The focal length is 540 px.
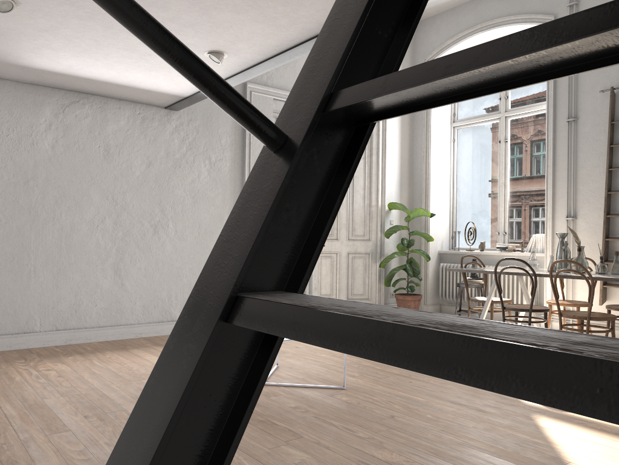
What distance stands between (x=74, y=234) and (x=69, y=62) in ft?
5.53

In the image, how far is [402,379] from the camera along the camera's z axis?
13.3 ft

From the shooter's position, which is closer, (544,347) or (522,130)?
(544,347)

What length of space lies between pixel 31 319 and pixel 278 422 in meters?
3.14

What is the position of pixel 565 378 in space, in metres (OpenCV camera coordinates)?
(0.12, 0.07, 0.26)

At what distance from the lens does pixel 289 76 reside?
684 cm

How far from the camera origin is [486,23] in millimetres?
7218

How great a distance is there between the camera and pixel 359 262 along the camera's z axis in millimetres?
7769

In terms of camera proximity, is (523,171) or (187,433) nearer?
(187,433)

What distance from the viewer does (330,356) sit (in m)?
4.83

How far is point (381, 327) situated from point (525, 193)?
756 centimetres

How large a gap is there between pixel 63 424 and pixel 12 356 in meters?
2.04

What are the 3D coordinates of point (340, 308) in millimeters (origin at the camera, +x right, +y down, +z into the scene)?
(25, 56, 425)

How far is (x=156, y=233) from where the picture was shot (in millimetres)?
5767

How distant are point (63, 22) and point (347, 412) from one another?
313 cm

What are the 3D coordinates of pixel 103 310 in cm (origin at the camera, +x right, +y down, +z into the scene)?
(-209, 75, 542)

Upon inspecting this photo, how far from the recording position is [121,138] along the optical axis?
18.2 ft

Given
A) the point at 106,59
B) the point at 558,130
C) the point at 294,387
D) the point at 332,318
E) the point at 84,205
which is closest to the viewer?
the point at 332,318

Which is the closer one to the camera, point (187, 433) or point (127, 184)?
point (187, 433)

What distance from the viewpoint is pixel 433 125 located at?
8006 mm

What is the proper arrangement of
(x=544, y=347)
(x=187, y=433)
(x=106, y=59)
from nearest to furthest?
(x=544, y=347)
(x=187, y=433)
(x=106, y=59)

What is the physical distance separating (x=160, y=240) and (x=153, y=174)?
704mm

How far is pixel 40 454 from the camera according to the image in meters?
2.54
